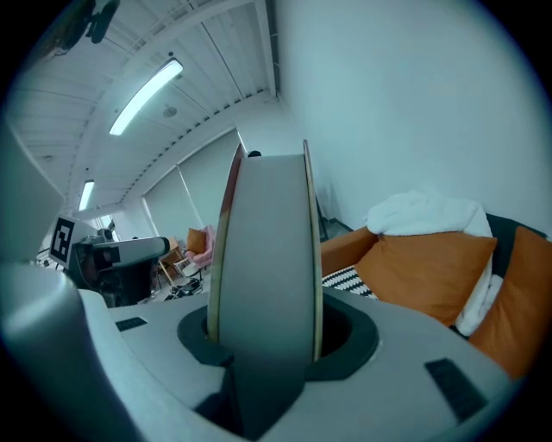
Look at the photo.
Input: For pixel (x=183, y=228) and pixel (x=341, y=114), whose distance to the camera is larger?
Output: Between pixel (x=183, y=228) and pixel (x=341, y=114), the object deeper in the scene is pixel (x=183, y=228).
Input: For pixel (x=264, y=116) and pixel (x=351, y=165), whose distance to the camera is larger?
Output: Between pixel (x=264, y=116) and pixel (x=351, y=165), the object deeper in the scene is pixel (x=264, y=116).
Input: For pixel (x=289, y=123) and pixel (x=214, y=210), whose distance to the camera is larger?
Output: Between pixel (x=289, y=123) and pixel (x=214, y=210), the object deeper in the scene is pixel (x=214, y=210).
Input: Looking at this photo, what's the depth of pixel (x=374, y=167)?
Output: From where the picture was taken, pixel (x=374, y=167) is about 75 centimetres away.
